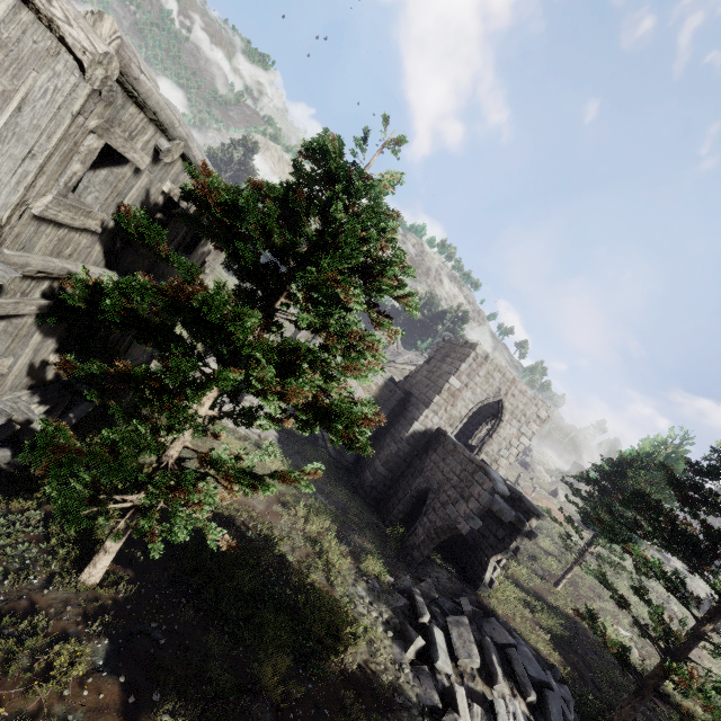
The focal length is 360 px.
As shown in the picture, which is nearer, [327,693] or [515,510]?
[327,693]

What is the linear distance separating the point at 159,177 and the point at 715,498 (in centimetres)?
1651

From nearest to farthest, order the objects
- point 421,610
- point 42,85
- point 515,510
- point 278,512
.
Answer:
1. point 42,85
2. point 421,610
3. point 278,512
4. point 515,510

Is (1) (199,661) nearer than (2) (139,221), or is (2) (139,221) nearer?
(2) (139,221)

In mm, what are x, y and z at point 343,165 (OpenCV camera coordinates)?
(-304, -3403, 6277)

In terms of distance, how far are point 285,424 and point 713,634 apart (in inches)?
1465

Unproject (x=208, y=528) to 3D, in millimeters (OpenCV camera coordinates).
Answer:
(-2949, 3278, 7016)

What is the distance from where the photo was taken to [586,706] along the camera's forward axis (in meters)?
10.5

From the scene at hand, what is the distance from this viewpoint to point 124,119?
485cm

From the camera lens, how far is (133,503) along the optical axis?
22.9 ft

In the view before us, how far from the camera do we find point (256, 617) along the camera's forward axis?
27.3ft

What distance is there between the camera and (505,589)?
15.3 m

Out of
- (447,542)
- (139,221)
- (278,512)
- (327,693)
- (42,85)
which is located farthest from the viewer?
(447,542)

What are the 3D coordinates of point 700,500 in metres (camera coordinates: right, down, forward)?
(9.92, 4.10, 10.53)

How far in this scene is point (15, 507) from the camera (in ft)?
26.3

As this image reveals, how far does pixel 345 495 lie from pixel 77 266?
46.2 feet

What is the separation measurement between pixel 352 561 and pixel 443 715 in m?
5.03

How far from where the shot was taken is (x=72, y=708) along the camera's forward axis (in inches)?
203

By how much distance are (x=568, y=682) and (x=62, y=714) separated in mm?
14342

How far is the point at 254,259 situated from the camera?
586cm

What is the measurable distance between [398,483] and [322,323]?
534 inches

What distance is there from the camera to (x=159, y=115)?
207 inches

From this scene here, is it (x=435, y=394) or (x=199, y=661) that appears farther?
(x=435, y=394)
